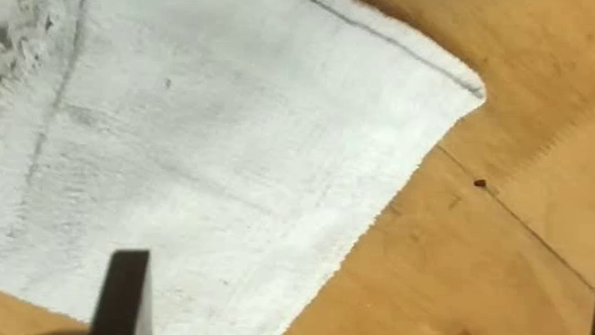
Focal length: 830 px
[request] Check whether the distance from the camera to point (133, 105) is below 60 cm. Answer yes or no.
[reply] Yes
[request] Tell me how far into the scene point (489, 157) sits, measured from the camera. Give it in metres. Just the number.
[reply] 0.422
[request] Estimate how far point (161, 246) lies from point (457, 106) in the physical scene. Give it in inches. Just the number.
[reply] 6.2
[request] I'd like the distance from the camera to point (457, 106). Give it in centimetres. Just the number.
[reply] 39.1
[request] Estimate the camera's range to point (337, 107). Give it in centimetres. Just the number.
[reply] 39.1
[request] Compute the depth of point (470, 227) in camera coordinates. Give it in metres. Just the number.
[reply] 0.440
